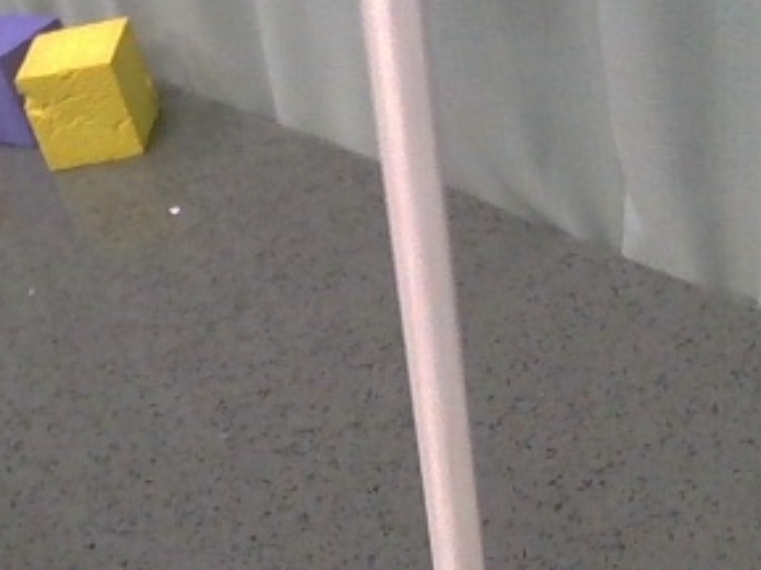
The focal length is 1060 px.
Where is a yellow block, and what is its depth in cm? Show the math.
Location: (83, 80)
Opposite edges: (66, 29), (109, 159)
Size in the image = √((109 - 66)² + (159 - 29)²) = 137 px
True size ≈ 8.1 cm
Distance = focal length × true size / size in the image = 1060 × 8.1 / 137 = 62.7 cm
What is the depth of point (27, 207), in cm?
61.6
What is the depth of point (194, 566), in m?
0.37
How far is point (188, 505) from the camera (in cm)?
39.9
